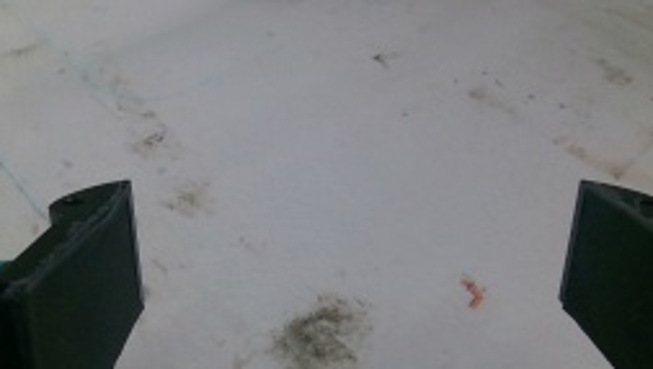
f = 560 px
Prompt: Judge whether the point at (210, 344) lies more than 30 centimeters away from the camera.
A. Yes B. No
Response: B.

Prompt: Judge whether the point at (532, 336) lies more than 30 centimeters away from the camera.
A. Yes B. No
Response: B.

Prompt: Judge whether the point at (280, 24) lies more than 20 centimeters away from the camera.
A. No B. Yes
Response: B.

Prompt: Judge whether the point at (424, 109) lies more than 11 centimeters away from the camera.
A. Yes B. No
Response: A.

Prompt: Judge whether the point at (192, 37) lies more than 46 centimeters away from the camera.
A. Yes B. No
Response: B.

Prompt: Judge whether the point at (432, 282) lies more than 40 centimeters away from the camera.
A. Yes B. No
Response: B.

